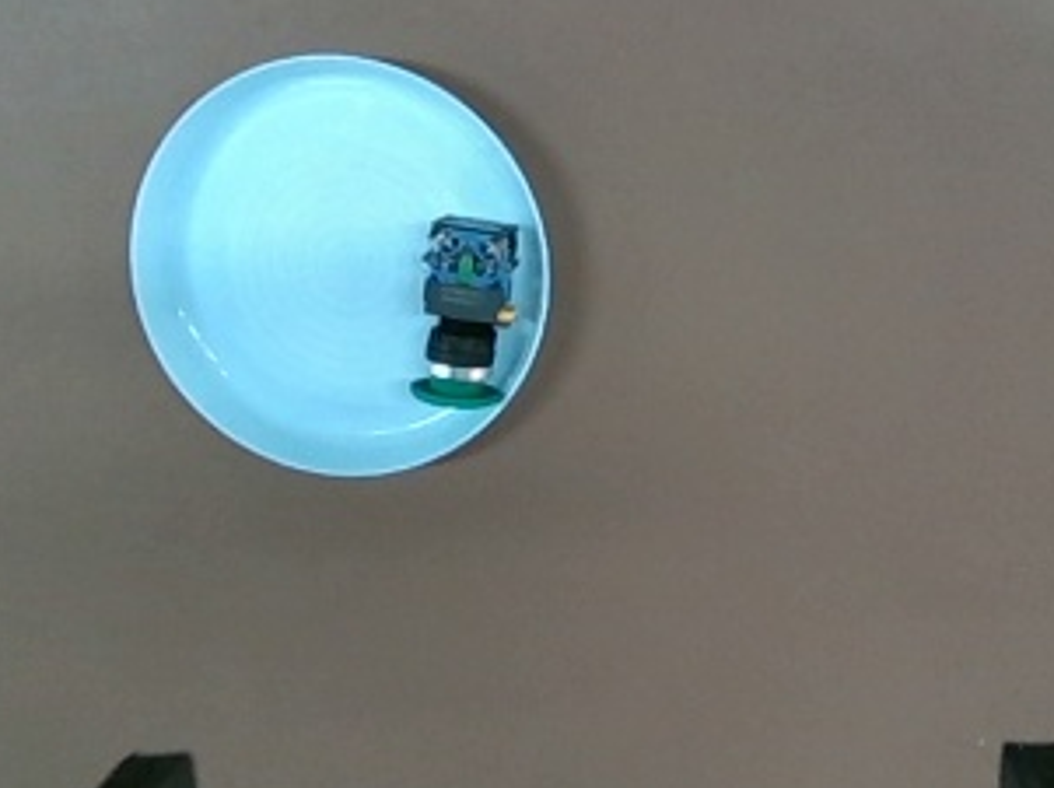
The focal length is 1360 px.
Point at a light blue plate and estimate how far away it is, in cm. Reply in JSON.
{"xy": [288, 194], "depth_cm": 59.8}
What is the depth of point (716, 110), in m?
0.58
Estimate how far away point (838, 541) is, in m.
0.61
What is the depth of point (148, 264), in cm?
59.6
